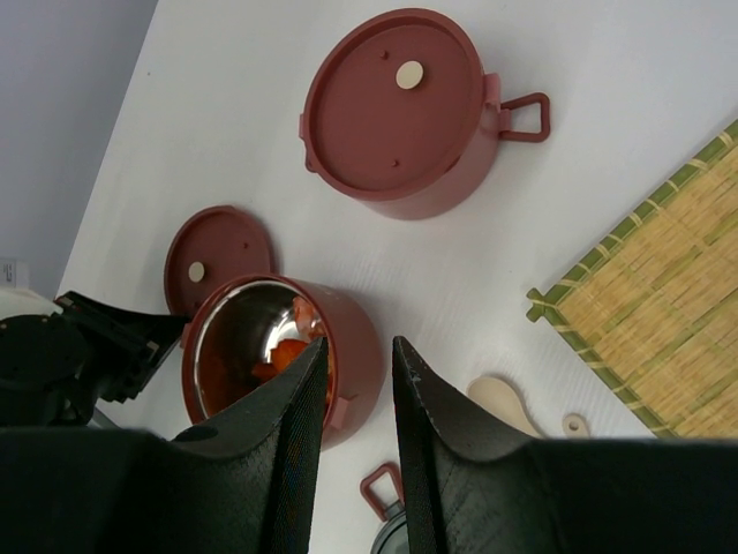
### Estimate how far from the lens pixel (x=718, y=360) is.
Looks like 281 mm.

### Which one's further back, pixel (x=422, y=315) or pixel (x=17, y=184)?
Farther: pixel (x=17, y=184)

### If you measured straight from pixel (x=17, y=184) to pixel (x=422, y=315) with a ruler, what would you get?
About 571 mm.

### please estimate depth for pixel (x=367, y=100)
Its depth is about 349 mm.

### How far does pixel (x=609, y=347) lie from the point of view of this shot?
Maybe 304 mm.

